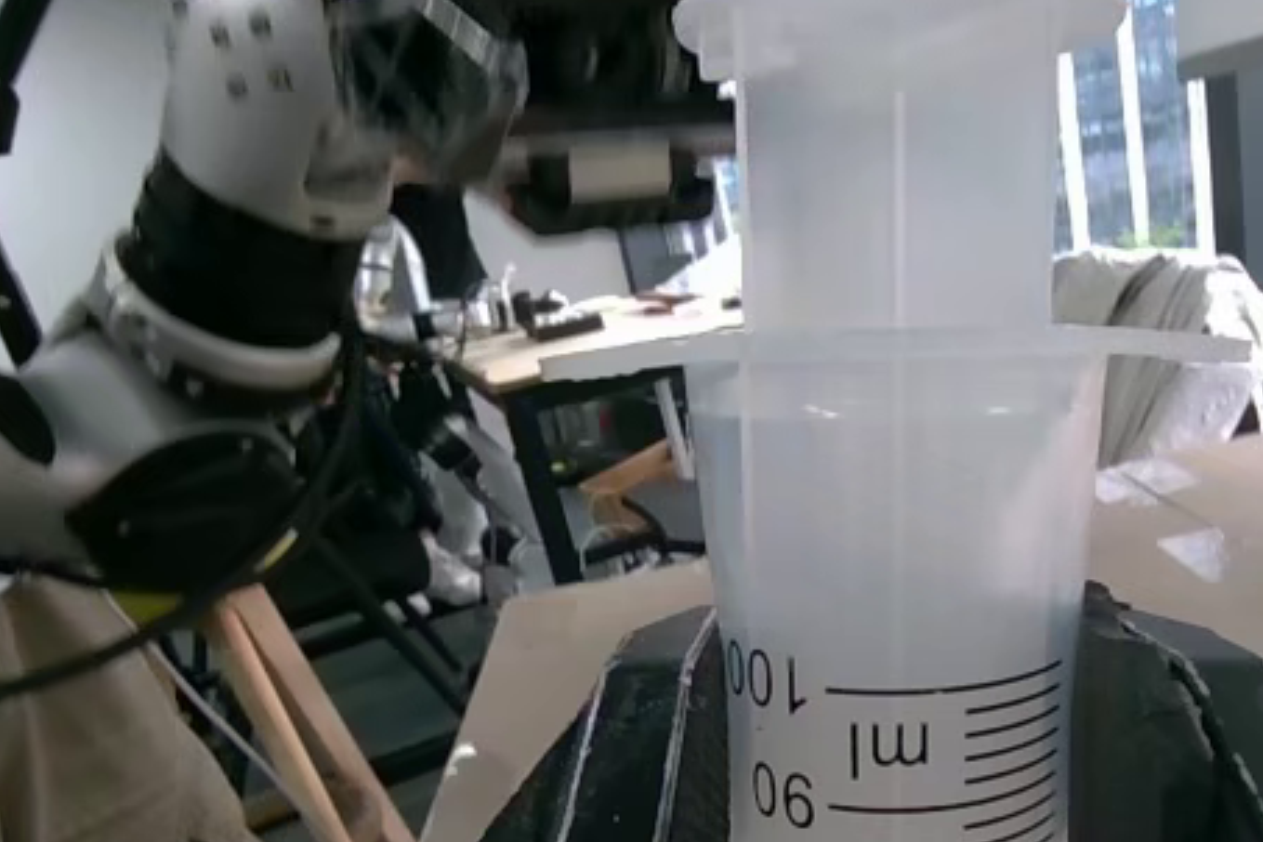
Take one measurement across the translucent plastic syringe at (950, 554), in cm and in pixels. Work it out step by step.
Actual size ≈ 3.1 cm
Edge pixels: (712, 554), (1085, 554)
Size in pixels = 1085 - 712 = 373 px
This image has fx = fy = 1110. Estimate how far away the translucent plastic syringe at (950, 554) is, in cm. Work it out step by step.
Distance = focal length * actual size / size in pixels = 1110 * 3.1 / 373 = 9.2 cm
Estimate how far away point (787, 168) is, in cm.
8.8
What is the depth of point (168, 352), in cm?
29.7
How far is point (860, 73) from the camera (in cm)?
8.3
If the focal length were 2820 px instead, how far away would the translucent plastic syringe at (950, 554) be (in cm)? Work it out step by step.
Distance = focal length * actual size / size in pixels = 2820 * 3.1 / 373 = 23.4 cm
